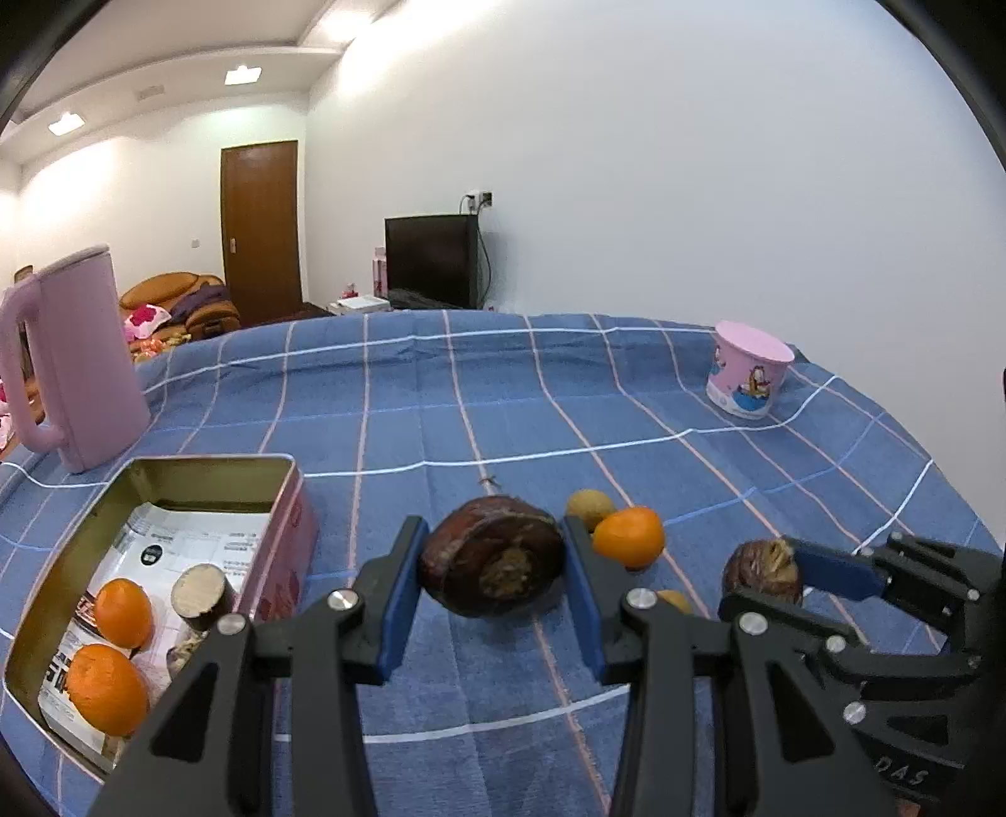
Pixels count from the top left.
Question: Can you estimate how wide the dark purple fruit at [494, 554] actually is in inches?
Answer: about 1.5 inches

